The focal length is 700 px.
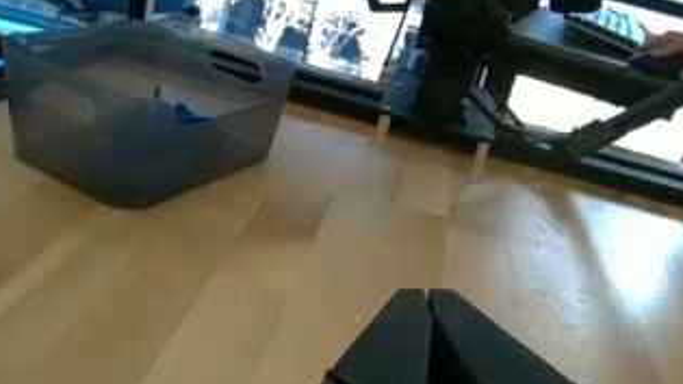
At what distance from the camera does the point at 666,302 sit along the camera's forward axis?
1.796 ft

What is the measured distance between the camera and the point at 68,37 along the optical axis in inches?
22.22

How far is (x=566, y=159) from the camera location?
77.2cm

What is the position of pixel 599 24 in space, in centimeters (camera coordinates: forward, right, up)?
(120.1, 44.6, 28.9)

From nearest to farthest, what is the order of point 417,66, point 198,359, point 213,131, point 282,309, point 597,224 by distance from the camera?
point 198,359
point 282,309
point 213,131
point 597,224
point 417,66

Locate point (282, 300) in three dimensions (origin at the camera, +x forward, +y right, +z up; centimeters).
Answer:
(43.3, -3.6, -6.7)

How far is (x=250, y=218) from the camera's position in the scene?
522mm

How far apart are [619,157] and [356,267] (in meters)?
0.442

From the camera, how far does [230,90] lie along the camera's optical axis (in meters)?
0.650

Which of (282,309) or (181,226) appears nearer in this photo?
(282,309)

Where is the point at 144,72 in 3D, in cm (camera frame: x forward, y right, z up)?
(65.3, -18.2, 11.0)

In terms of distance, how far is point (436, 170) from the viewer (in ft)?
2.304

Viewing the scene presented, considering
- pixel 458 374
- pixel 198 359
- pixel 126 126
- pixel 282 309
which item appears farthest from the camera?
pixel 126 126

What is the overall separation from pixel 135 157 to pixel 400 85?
1.360 ft

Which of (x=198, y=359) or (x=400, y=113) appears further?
(x=400, y=113)

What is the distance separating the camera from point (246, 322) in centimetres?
40.3

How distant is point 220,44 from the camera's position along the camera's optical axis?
656 mm

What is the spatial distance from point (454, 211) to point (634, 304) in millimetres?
168

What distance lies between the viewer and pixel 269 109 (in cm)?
59.7

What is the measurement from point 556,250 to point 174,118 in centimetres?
32.8

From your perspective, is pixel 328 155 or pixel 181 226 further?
pixel 328 155

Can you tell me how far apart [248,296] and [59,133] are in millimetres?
185

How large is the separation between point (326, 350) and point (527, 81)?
0.890 meters
